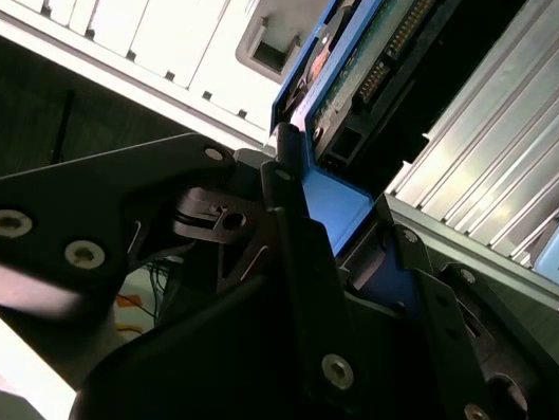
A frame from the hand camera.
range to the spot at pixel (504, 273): 559 mm
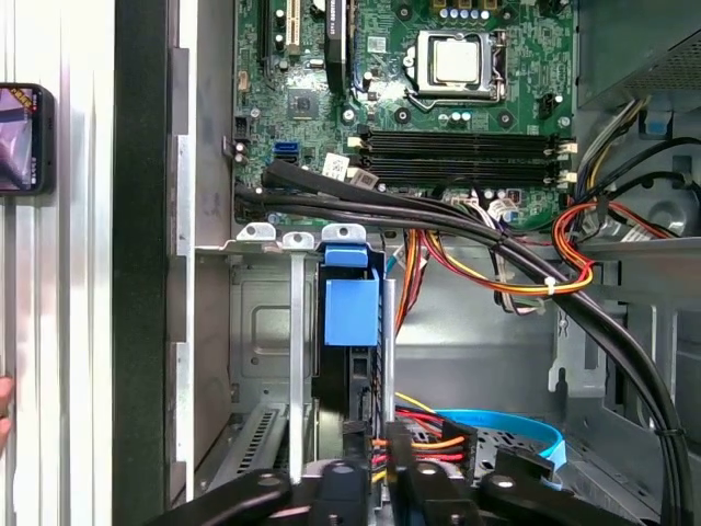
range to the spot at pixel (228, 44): 299 mm
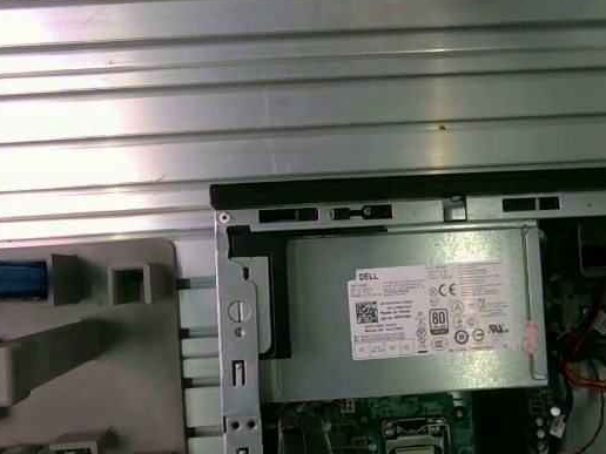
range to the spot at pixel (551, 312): 361 mm
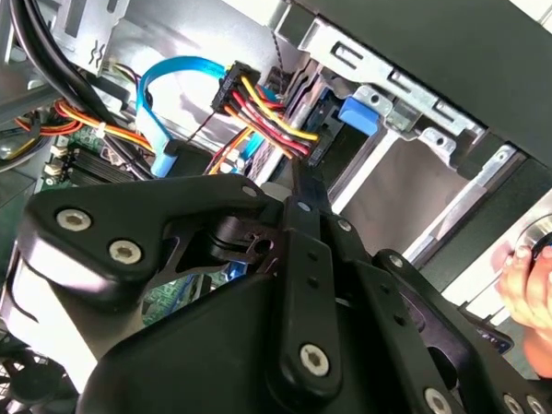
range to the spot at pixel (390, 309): 86 mm
